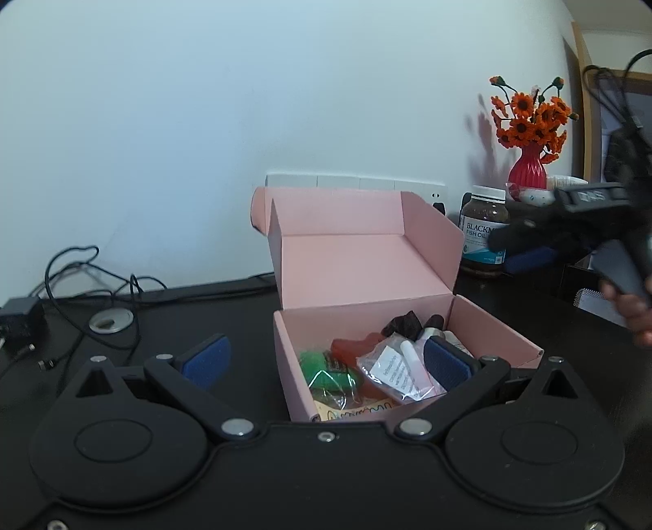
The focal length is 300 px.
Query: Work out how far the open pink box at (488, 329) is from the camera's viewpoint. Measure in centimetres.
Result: 23.7 cm, roughly.
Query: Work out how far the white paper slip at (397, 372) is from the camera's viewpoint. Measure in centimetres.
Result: 20.7 cm, roughly.
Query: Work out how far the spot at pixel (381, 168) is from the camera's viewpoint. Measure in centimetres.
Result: 55.9 cm, roughly.
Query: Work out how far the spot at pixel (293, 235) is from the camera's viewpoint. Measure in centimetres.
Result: 32.1 cm, roughly.
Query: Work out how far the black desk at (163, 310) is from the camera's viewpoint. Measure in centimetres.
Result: 33.8 cm, roughly.
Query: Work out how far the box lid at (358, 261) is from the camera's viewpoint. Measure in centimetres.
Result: 30.3 cm, roughly.
